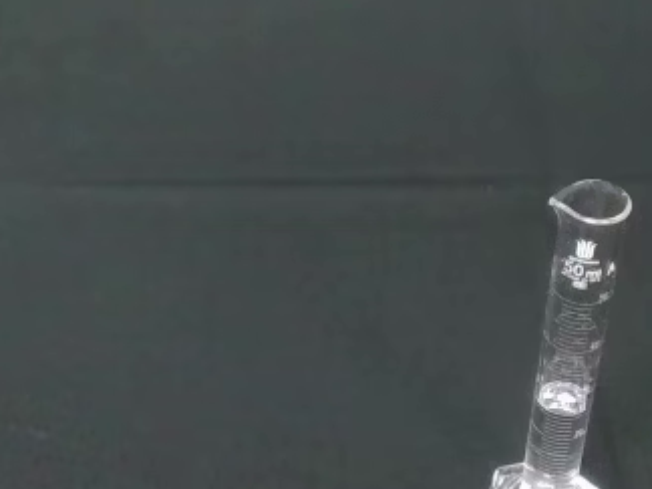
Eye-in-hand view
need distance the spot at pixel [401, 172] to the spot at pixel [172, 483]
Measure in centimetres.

~28.6cm

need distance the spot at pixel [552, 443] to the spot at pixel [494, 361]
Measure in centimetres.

~13.2cm

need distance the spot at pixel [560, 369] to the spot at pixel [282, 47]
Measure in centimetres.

~47.5cm

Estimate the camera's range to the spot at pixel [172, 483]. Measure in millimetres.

Its depth is about 621mm.

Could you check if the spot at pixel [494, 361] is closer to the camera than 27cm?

No.

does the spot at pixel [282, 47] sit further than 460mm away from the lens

Yes.

